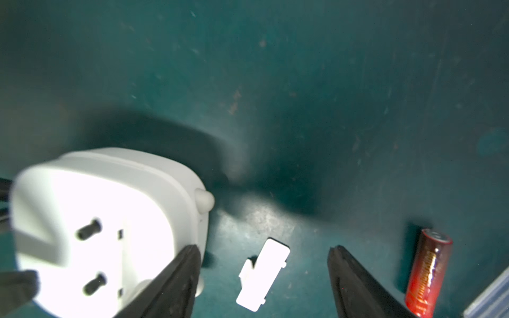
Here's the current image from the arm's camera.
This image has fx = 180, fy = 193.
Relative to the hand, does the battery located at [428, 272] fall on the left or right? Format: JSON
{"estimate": "right"}

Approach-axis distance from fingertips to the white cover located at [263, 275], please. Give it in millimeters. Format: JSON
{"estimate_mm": 19}

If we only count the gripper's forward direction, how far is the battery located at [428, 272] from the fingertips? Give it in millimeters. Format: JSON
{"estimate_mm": 6}

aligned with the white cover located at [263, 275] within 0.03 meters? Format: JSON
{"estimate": false}

